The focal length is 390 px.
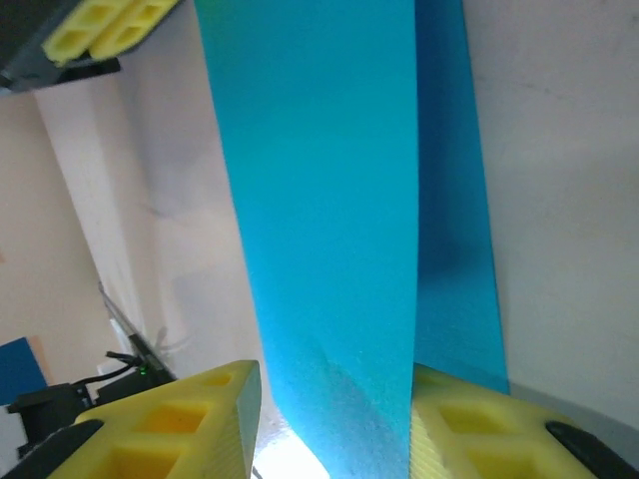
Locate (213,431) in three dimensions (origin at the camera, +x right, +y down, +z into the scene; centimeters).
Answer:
(-1.6, 3.0, 6.2)

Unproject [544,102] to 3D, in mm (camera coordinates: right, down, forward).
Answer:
(37, -22, 63)

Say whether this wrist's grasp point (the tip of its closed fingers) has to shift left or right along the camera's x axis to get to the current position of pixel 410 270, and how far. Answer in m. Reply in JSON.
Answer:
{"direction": "right", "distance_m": 0.018}

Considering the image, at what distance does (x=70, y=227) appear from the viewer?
63.7cm

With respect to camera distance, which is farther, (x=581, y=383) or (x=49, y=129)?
(x=49, y=129)

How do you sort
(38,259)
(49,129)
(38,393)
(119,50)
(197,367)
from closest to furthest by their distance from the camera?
(119,50)
(197,367)
(38,393)
(49,129)
(38,259)

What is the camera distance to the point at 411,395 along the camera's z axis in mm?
73

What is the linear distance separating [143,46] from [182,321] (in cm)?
19.6

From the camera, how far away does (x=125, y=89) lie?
0.750 feet

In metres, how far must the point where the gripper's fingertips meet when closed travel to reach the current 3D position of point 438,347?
0.029

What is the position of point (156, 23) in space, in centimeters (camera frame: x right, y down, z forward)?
(-5.7, -7.6, 13.7)

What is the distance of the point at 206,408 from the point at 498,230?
0.210 feet

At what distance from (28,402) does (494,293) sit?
459 millimetres

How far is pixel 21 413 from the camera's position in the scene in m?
0.368

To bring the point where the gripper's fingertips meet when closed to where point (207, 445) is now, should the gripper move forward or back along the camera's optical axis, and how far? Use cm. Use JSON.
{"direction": "back", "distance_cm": 3.6}

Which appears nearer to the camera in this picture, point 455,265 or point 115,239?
point 455,265

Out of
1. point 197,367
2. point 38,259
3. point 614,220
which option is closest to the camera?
point 614,220

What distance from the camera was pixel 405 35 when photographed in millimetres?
71

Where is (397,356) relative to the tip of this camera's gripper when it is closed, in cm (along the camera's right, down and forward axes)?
(1.7, -0.7, -0.6)

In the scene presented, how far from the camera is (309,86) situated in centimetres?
9.4

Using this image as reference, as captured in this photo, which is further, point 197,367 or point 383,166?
point 197,367

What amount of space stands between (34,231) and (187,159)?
566 millimetres

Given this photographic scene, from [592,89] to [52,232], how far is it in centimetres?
73.2

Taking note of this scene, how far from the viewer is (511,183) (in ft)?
0.232

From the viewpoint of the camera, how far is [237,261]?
18.1 centimetres

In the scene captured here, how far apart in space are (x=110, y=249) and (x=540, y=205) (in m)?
0.503

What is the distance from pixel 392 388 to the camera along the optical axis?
0.084m
